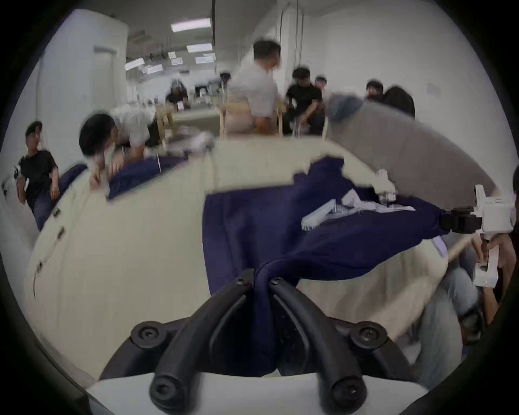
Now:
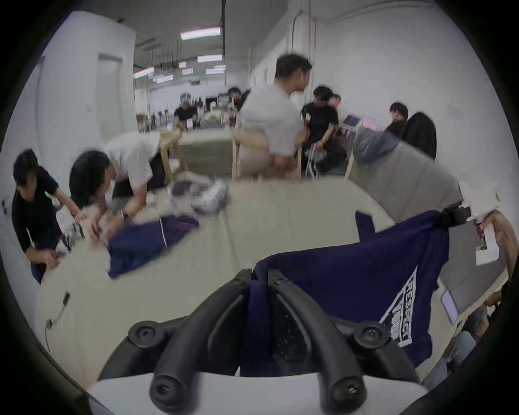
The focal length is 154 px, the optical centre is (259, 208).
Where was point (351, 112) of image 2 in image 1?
[334, 91]
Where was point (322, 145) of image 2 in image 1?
[306, 119]
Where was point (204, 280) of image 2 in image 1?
[190, 190]
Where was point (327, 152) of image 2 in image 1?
[310, 125]
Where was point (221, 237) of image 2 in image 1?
[208, 166]
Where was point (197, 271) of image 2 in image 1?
[185, 185]
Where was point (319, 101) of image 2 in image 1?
[300, 80]
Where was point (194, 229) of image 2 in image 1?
[184, 162]
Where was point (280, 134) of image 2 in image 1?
[260, 99]
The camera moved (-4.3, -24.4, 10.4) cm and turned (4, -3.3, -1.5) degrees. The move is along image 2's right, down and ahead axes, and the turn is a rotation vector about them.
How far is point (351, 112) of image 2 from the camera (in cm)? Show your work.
Same point in image 1: (334, 91)
Lens distortion: too large to triangulate
Depth by eye ~ 210.3 cm
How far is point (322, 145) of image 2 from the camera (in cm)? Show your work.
Same point in image 1: (306, 119)
Lens distortion: too large to triangulate
Depth by eye ~ 173.4 cm
